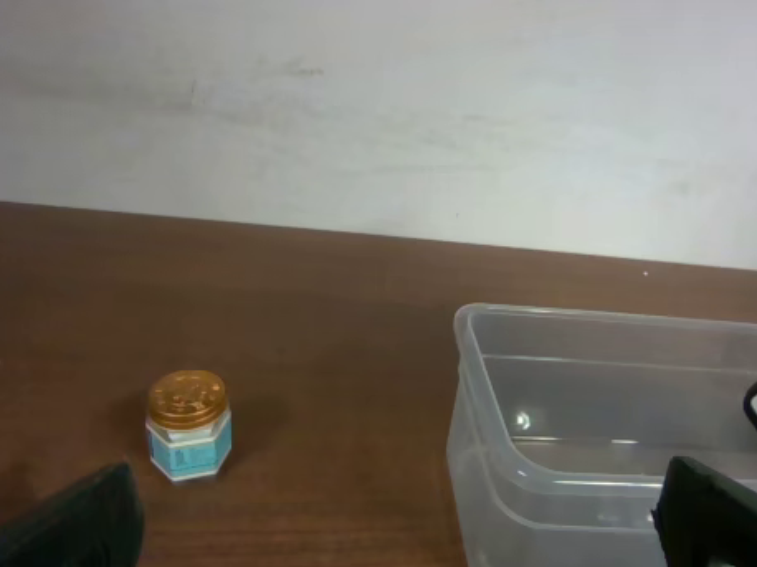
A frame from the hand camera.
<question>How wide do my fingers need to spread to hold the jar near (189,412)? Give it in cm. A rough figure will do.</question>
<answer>It measures about 4 centimeters.</answer>
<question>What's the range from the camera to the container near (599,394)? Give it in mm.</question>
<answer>Estimated at 350 millimeters.</answer>
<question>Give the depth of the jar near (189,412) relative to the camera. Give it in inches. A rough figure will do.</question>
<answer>Approximately 11 inches.</answer>
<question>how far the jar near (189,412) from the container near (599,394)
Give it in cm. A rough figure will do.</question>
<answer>They're about 25 centimeters apart.</answer>
